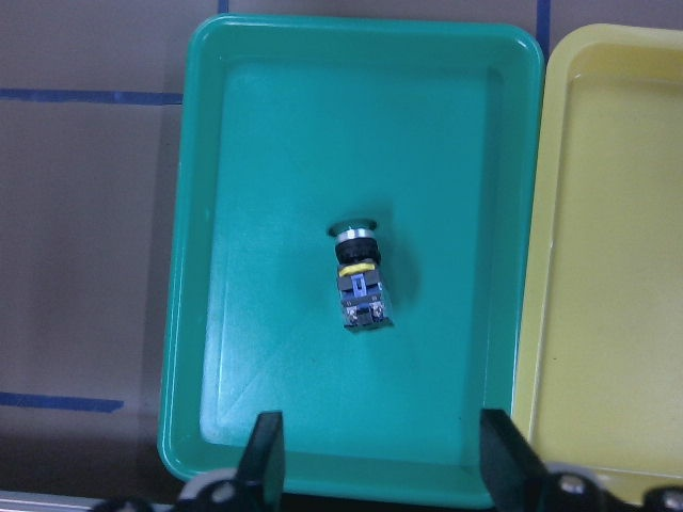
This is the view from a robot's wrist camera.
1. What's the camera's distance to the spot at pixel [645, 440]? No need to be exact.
About 14 inches from the camera.
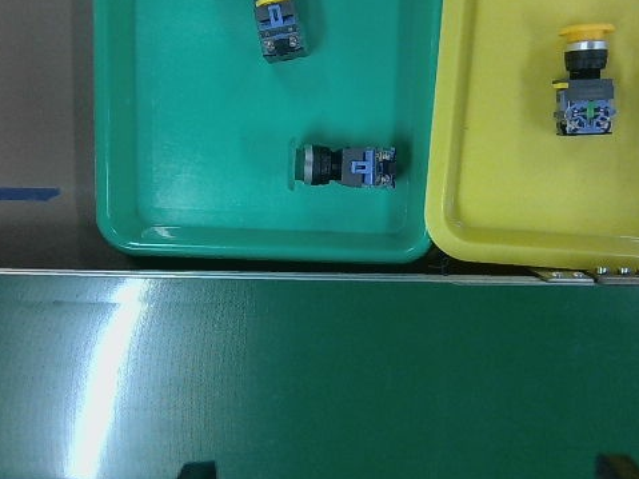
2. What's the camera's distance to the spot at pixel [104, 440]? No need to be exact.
About 18 inches from the camera.
